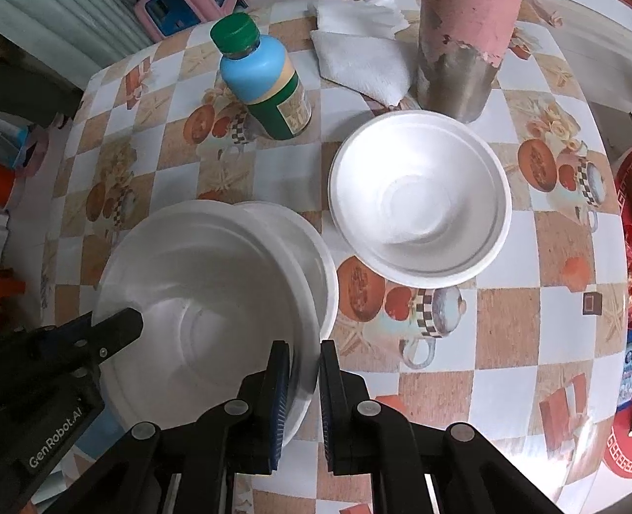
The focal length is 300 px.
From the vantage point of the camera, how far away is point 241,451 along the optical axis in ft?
0.203

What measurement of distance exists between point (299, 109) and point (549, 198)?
9.22 inches

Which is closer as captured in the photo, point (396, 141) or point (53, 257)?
point (396, 141)

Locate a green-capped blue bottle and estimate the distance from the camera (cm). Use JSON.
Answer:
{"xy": [266, 84], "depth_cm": 18.8}

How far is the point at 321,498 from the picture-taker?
21.1 centimetres

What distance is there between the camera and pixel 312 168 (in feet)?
0.848

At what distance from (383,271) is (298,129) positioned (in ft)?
0.500

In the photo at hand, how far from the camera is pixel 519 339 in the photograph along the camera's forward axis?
7.86 inches

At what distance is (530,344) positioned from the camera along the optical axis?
0.196m

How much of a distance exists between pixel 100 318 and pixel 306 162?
206mm

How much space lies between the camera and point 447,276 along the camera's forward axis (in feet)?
0.591

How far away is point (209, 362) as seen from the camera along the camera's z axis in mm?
160

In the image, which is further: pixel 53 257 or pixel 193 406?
pixel 53 257

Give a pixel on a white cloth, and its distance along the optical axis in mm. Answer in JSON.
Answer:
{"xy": [364, 54], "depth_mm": 228}

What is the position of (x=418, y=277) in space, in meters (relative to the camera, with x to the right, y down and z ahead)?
(0.065, 0.013, 0.184)

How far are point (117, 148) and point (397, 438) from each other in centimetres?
42.7

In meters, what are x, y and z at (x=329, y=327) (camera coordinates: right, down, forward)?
(0.009, 0.045, 0.190)

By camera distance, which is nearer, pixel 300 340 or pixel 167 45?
pixel 300 340

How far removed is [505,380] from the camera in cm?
19.7
